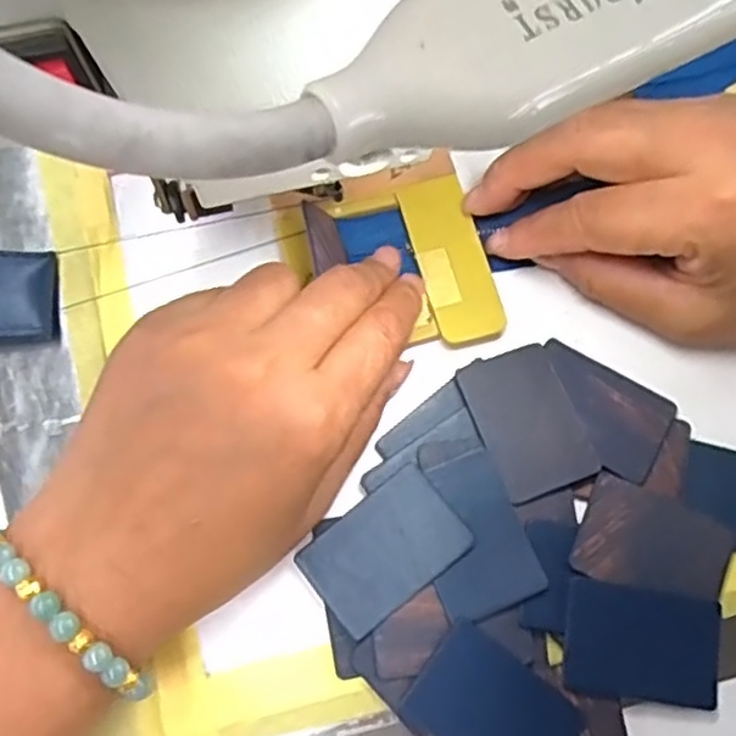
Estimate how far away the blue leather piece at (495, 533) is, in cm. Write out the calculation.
Edges: (438, 465), (503, 610)
Actual size ≈ 5.3 cm
Size in pixels = √((503 − 438)² + (610 − 465)²) = 159 px
Focal length ≈ 750 px
Distance from the camera = focal length × actual size / size in pixels = 750 × 5.3 / 159 = 25.0 cm
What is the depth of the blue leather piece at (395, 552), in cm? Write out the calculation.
Edges: (324, 602), (445, 501)
Actual size ≈ 5.3 cm
Size in pixels = √((445 − 324)² + (602 − 501)²) = 158 px
Distance from the camera = focal length × actual size / size in pixels = 750 × 5.3 / 158 = 25.2 cm
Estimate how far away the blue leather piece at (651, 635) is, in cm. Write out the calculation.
Edges: (565, 634), (718, 652)
Actual size ≈ 5.0 cm
Size in pixels = √((718 − 565)² + (652 − 634)²) = 154 px
Distance from the camera = focal length × actual size / size in pixels = 750 × 5.0 / 154 = 24.4 cm
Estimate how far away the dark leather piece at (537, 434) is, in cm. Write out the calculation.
Edges: (497, 356), (560, 489)
Actual size ≈ 5.2 cm
Size in pixels = √((560 − 497)² + (489 − 356)²) = 147 px
Distance from the camera = focal length × actual size / size in pixels = 750 × 5.2 / 147 = 26.5 cm
